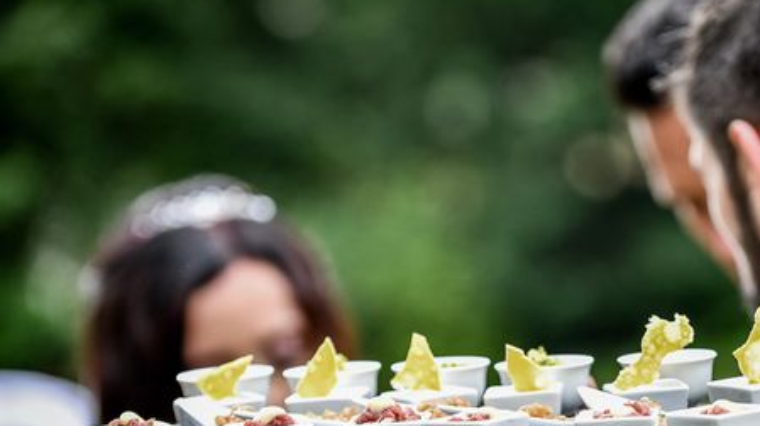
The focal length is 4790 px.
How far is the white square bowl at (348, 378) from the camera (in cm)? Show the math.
Endpoints: (283, 373), (377, 379)
True size ≈ 6.9 cm
Size in the image = √((377 − 283)² + (379 − 373)²) = 94 px
Depth = focal length × true size / size in the image = 4790 × 6.9 / 94 = 351.6 cm
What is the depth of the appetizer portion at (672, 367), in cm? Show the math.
Endpoints: (617, 359), (714, 359)
True size ≈ 6.9 cm
Size in the image = 714 − 617 = 97 px
Depth = focal length × true size / size in the image = 4790 × 6.9 / 97 = 340.7 cm
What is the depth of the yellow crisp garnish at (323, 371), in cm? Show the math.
Endpoints: (329, 337), (302, 398)
True size ≈ 4.8 cm
Size in the image = √((329 − 302)² + (398 − 337)²) = 67 px
Depth = focal length × true size / size in the image = 4790 × 4.8 / 67 = 343.2 cm
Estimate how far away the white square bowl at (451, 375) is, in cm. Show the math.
Endpoints: (392, 365), (482, 397)
True size ≈ 6.8 cm
Size in the image = √((482 − 392)² + (397 − 365)²) = 96 px
Depth = focal length × true size / size in the image = 4790 × 6.8 / 96 = 339.3 cm
